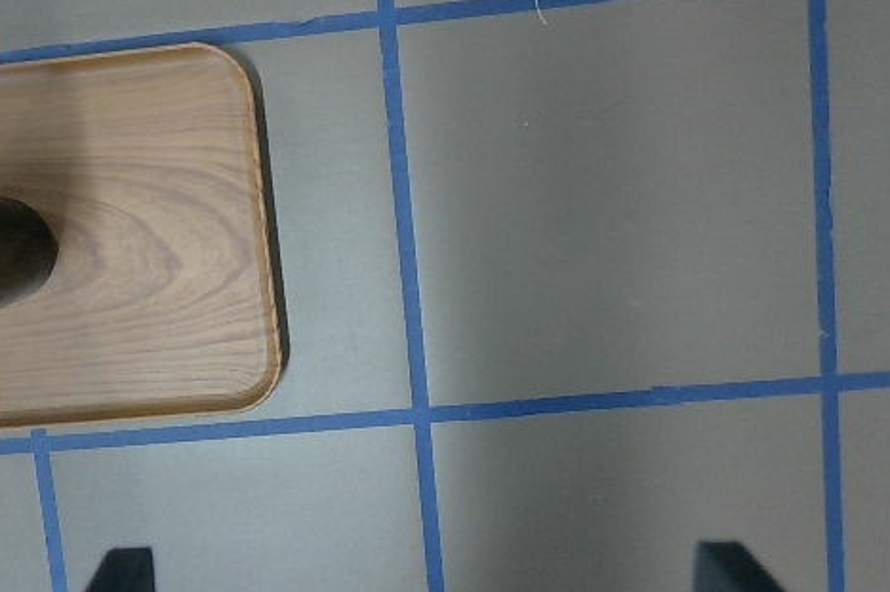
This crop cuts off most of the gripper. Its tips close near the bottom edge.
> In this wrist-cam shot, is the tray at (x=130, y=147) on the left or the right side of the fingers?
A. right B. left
B.
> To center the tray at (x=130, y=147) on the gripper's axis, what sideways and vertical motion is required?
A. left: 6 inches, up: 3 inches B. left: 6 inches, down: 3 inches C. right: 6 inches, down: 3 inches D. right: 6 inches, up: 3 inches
A.
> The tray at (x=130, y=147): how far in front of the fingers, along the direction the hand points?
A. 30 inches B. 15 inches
B.
